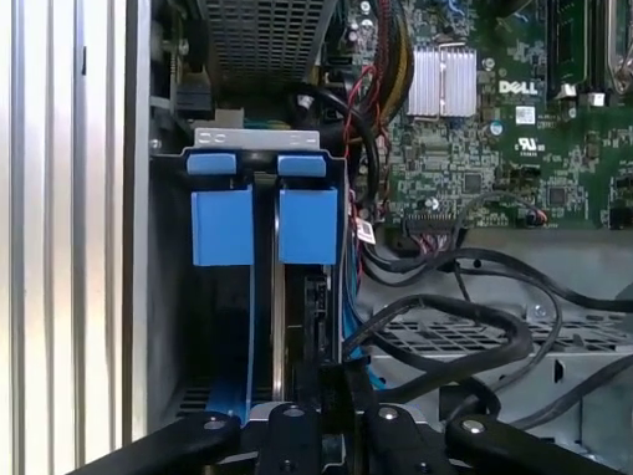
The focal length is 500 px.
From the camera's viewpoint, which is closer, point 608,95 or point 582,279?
point 608,95

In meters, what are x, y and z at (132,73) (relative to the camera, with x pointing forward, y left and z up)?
(0.157, 0.060, 0.054)

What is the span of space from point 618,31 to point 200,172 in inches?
12.55

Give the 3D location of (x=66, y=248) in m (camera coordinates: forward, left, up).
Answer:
(0.308, 0.161, -0.007)

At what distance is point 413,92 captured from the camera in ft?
1.038

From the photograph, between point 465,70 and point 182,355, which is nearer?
point 182,355

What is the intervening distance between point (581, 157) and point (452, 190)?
0.309 feet

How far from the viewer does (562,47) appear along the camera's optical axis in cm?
32.2

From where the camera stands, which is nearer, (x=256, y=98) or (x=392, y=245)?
(x=256, y=98)

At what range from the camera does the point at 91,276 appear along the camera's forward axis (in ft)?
1.019

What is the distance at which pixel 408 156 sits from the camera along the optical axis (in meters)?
0.318

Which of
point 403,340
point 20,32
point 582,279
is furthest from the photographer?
point 582,279

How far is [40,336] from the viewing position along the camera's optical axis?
12.01 inches

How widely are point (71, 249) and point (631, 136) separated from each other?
0.382m

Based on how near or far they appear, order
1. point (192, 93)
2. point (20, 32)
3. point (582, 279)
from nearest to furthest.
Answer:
1. point (192, 93)
2. point (20, 32)
3. point (582, 279)

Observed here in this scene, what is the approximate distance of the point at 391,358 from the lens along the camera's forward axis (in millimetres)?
240

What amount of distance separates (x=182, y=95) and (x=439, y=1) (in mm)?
213

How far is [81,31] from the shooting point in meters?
0.311

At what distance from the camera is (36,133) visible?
1.004 feet

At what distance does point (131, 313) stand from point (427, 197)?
21.8cm

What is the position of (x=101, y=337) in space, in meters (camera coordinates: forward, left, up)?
(0.311, 0.139, -0.065)

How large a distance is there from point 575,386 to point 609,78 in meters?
0.211

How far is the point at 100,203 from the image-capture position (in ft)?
1.024
